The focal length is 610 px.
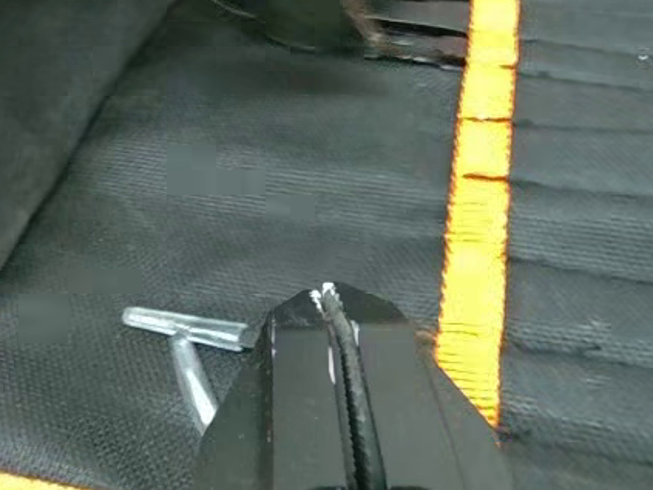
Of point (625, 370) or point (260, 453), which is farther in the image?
point (625, 370)

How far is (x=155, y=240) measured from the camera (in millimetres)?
114

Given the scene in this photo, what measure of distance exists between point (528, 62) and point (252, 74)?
0.060 m

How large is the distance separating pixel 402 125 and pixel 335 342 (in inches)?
2.47

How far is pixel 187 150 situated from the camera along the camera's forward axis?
0.414ft

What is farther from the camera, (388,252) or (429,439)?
(388,252)

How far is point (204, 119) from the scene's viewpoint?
130 mm

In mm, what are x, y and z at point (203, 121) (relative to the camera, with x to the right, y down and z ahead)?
(-27, -27, 130)

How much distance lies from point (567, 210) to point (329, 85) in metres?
0.057

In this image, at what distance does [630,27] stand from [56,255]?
13.0 centimetres

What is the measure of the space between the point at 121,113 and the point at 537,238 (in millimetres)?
91

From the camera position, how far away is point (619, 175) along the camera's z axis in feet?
0.371

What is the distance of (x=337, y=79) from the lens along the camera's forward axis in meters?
0.136

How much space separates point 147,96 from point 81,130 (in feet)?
0.055

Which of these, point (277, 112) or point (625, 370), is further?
point (277, 112)

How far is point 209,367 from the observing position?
99mm

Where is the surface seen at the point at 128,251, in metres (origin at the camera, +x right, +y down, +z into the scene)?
(-0.038, 0.001, 0.113)

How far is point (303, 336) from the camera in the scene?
7.6 centimetres

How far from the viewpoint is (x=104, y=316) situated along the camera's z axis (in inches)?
4.14

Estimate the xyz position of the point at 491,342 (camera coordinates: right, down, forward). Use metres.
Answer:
(0.026, 0.015, 0.098)

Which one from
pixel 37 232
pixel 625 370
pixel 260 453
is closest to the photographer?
pixel 260 453

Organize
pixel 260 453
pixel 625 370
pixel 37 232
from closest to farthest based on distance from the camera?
pixel 260 453
pixel 625 370
pixel 37 232

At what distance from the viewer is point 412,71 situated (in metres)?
0.137
